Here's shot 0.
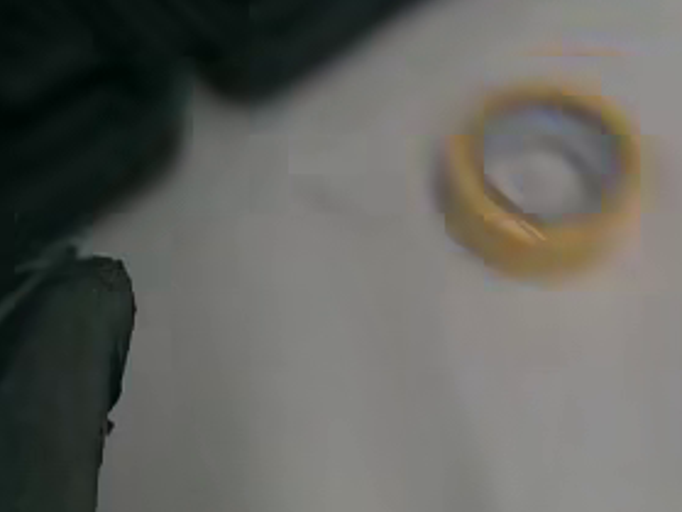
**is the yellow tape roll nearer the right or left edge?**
Right

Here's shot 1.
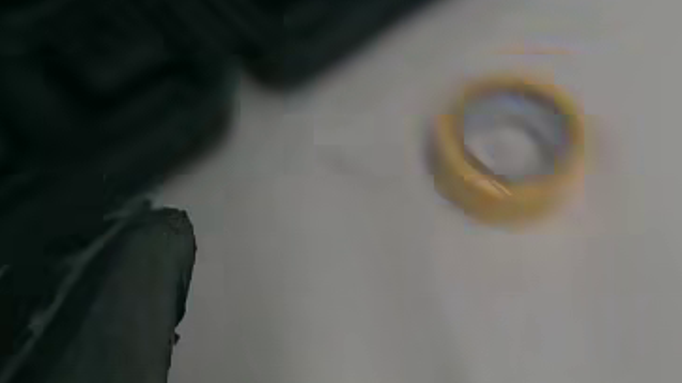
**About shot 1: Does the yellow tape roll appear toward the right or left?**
Right

